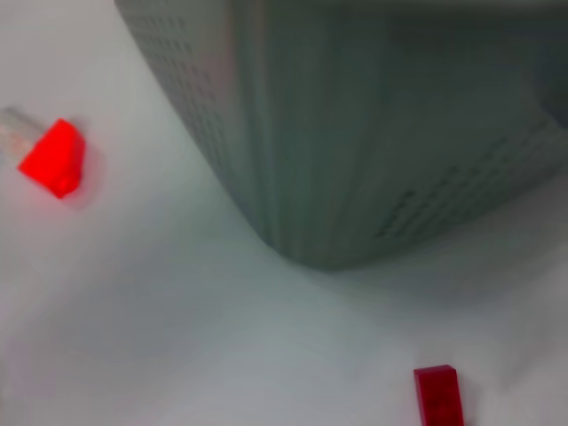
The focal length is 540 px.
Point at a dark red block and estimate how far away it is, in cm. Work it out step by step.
Location: (437, 394)
Edge pixels: (418, 400), (459, 394)
Size in the image = √((459 - 418)² + (400 - 394)²) = 41 px
Actual size ≈ 1.7 cm
Distance from the camera = focal length · actual size / size in the image = 540 · 1.7 / 41 = 22.4 cm
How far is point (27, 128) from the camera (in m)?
0.27
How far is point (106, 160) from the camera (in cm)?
26.9
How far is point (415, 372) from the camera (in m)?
0.23
